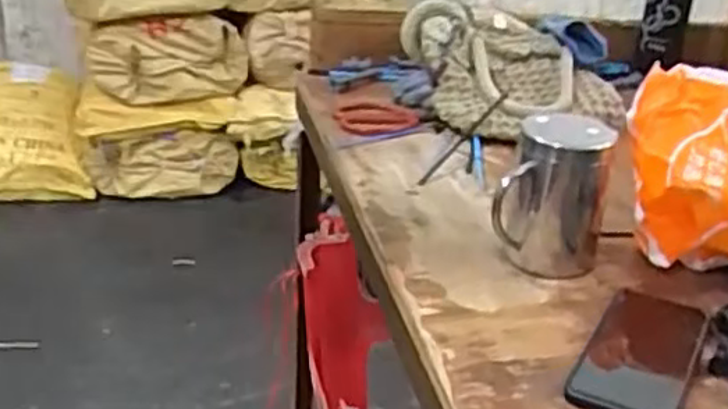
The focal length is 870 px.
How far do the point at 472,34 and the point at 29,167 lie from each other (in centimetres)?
157.6

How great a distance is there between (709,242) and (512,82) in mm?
442

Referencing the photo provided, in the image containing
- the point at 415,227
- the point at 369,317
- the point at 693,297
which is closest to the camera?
the point at 693,297

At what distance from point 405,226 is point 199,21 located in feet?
5.206

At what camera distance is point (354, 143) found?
0.946 metres

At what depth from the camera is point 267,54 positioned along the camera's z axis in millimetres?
2329

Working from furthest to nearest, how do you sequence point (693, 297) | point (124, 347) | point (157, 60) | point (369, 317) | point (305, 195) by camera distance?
point (157, 60), point (124, 347), point (369, 317), point (305, 195), point (693, 297)

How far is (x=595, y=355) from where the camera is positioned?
30.04 inches

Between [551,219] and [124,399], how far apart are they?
1134 millimetres

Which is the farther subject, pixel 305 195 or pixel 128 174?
pixel 128 174

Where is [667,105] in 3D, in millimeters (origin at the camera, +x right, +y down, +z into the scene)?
(245, -80, 691)

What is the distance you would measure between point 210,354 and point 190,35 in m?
0.860

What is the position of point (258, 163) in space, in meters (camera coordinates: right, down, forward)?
(-0.284, -0.110, 2.383)

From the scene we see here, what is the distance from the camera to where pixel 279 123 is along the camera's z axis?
2.310 metres

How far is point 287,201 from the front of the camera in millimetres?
2312

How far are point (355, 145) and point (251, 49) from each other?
144.4 cm

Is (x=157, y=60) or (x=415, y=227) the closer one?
(x=415, y=227)

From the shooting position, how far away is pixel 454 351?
609 millimetres

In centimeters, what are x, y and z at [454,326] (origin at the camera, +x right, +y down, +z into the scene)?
(6.7, 9.0, 63.6)

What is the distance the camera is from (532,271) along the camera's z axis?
0.718 meters

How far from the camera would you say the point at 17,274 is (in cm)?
197.5

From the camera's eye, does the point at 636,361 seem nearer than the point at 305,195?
Yes

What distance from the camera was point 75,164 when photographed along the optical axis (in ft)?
7.533
